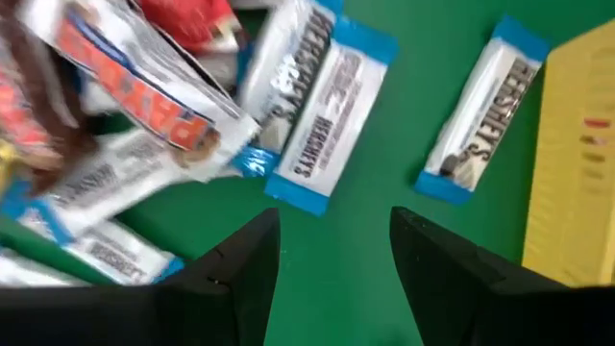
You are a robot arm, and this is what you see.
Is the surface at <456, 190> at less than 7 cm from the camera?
no

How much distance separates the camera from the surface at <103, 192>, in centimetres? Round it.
14 cm

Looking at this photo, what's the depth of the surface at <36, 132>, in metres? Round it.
0.13 m

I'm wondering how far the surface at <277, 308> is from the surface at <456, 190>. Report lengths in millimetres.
122 mm

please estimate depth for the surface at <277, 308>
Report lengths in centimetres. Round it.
18 cm

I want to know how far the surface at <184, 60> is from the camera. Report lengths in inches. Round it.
5 in

